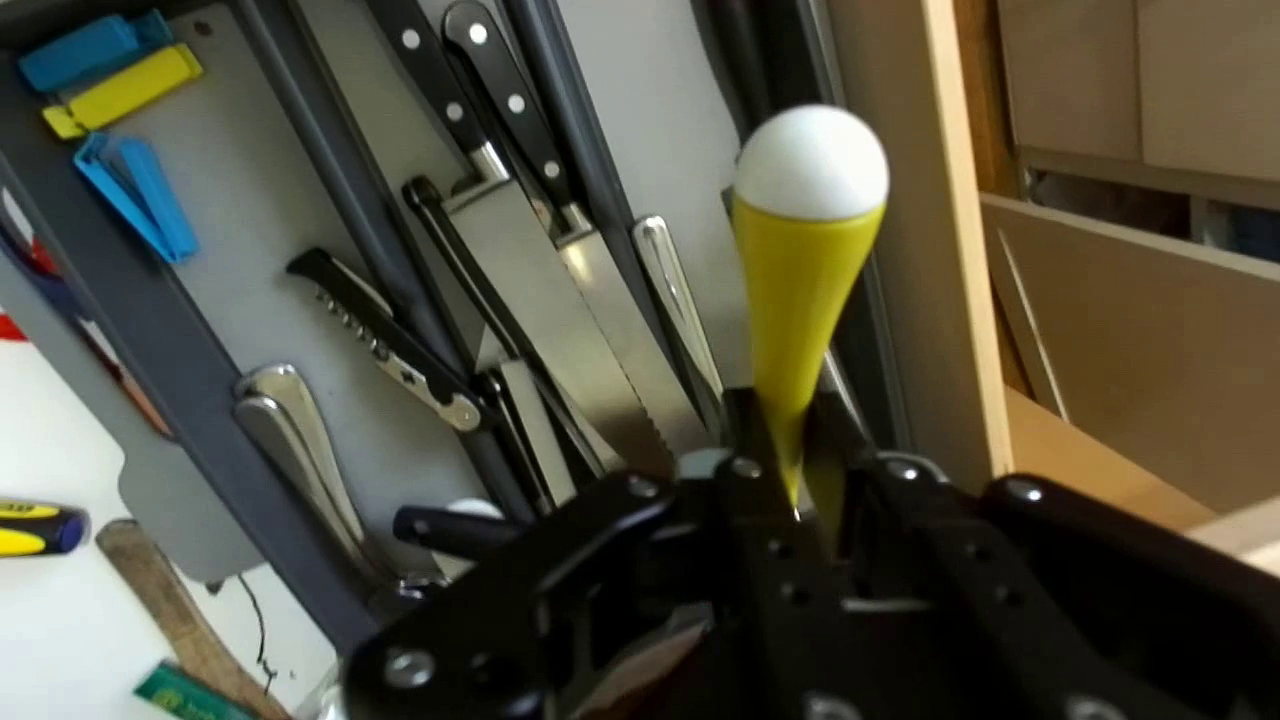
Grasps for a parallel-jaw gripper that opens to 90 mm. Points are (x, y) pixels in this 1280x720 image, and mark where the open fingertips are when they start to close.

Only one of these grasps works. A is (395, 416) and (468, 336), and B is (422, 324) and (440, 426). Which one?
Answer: A

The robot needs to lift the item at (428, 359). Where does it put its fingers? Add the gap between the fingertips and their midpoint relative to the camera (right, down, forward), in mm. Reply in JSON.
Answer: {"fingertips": [[401, 405], [458, 344]], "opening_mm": 44, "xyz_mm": [-111, 6, 379]}

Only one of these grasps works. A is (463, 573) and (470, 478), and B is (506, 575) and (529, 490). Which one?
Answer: A

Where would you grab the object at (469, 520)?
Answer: [[444, 569], [463, 479]]

